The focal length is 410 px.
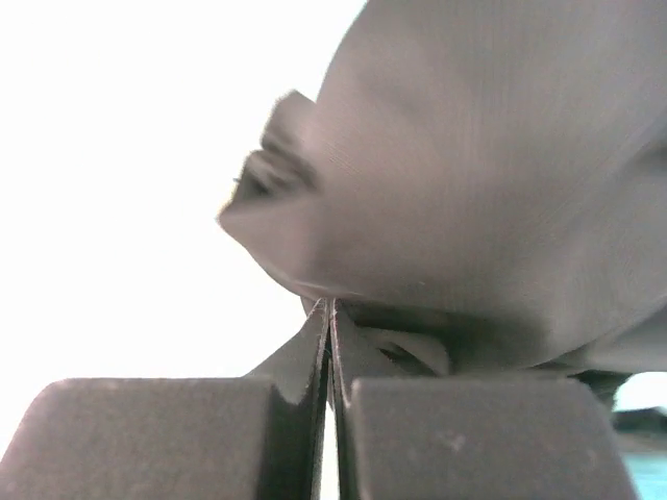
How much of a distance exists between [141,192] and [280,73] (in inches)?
5.43

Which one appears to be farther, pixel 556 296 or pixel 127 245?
pixel 127 245

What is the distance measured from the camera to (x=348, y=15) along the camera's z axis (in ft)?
0.813

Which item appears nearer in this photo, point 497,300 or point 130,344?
point 497,300

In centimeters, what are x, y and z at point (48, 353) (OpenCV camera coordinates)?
(-24.9, 8.7, 35.4)

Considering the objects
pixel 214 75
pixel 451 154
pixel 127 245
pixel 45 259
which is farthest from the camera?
pixel 45 259

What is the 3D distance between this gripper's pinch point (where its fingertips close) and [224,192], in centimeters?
16.8

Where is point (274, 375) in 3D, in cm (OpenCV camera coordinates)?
(-1.1, 2.3, 7.9)

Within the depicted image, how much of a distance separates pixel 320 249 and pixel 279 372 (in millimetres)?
64

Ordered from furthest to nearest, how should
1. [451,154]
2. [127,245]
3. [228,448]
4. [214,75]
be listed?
1. [127,245]
2. [214,75]
3. [451,154]
4. [228,448]

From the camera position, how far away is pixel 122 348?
12.92 inches

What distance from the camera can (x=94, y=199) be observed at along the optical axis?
32.1 cm

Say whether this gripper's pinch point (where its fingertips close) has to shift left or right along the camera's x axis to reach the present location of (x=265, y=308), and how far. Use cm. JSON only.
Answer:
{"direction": "left", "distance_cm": 4.7}

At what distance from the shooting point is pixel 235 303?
0.961 ft

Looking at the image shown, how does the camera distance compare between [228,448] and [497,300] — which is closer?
[228,448]

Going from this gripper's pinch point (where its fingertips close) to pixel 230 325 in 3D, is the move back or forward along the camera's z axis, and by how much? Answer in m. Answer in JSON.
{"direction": "forward", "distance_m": 0.147}

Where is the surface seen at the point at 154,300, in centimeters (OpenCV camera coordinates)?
(-13.8, 3.5, 31.4)

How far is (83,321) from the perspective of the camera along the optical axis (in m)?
0.338

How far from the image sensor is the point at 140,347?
0.323m

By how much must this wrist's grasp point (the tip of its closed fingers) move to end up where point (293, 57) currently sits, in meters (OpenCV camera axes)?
(-0.025, -0.145, 0.112)

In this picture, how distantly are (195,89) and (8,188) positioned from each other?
20.2 centimetres

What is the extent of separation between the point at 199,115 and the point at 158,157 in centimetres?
4.5

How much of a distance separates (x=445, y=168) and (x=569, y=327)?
67 mm

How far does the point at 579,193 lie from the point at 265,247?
10.5 cm

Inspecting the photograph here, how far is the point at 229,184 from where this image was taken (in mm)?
284

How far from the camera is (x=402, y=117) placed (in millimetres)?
125

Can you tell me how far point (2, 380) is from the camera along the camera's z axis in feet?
1.229
